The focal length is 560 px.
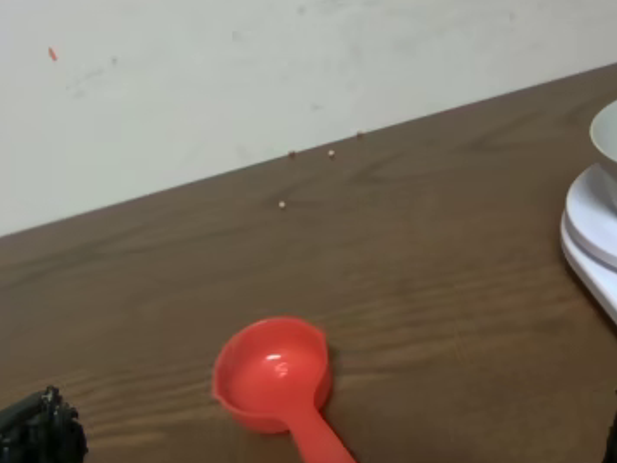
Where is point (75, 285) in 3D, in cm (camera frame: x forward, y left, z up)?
(50.9, 20.4, -4.7)

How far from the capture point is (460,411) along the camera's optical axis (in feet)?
0.93

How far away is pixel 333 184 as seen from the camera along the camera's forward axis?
533mm

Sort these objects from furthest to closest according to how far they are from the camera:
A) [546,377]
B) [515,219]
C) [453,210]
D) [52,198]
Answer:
[52,198]
[453,210]
[515,219]
[546,377]

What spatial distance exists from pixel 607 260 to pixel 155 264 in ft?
1.18

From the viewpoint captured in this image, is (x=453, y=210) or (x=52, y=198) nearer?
(x=453, y=210)

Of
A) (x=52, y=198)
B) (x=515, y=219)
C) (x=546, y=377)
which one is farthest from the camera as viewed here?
(x=52, y=198)

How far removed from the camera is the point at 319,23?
554mm

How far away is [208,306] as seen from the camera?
1.386ft

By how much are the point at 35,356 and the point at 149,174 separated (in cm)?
24.7

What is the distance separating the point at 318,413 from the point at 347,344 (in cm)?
7.2

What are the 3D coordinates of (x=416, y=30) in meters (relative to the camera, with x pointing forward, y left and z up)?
(0.562, -0.110, 0.203)

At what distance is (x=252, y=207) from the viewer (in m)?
0.54

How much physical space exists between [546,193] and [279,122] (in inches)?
11.51

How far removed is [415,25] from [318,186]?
192mm

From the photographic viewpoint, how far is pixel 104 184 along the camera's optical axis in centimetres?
62.6

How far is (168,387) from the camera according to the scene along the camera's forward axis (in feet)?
1.19

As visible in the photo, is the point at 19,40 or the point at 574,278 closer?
the point at 574,278

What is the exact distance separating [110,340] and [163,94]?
0.27 metres

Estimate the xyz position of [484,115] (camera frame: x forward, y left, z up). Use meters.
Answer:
(0.568, -0.181, 0.119)

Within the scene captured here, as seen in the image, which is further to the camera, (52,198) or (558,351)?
(52,198)

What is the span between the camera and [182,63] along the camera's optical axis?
1.857 ft

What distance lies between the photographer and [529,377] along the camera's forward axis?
0.942 feet
